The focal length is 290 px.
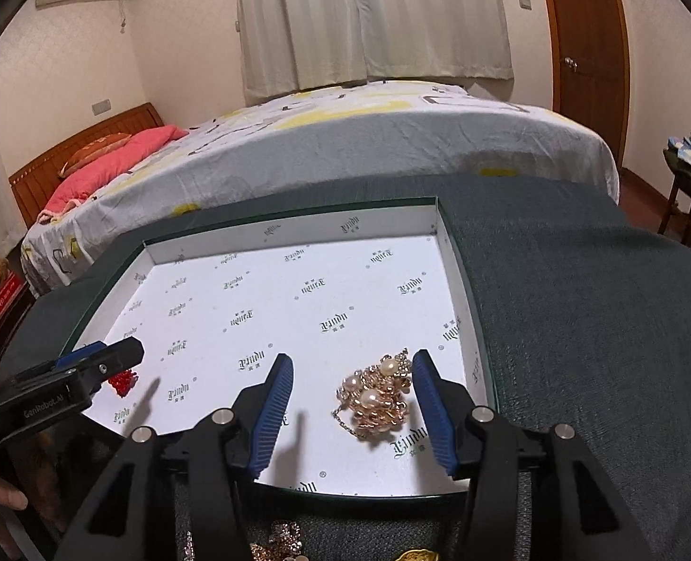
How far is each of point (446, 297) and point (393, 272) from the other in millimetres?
46

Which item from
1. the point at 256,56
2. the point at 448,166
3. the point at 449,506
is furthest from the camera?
the point at 256,56

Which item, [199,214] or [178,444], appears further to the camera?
[199,214]

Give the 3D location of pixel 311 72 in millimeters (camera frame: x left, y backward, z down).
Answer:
(210, -1397, -1247)

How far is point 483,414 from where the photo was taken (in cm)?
7.3

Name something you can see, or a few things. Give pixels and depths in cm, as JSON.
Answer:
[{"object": "shallow white box", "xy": [296, 220], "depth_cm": 25.0}, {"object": "red charm", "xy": [122, 381], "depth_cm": 16.2}]

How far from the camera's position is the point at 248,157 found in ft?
1.47

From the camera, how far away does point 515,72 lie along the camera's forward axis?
1245 millimetres

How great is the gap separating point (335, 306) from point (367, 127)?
12.85 inches

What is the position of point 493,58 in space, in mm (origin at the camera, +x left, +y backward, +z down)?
(-875, -1188, -1349)

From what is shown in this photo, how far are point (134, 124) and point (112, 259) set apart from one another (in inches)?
72.94

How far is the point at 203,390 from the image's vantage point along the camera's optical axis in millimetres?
160

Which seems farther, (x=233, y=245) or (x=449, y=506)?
(x=233, y=245)

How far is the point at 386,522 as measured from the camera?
93 millimetres

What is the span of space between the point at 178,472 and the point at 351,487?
80 millimetres

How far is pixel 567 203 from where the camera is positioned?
275 mm

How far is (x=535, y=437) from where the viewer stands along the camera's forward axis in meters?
0.07

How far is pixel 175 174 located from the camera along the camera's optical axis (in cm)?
48.5
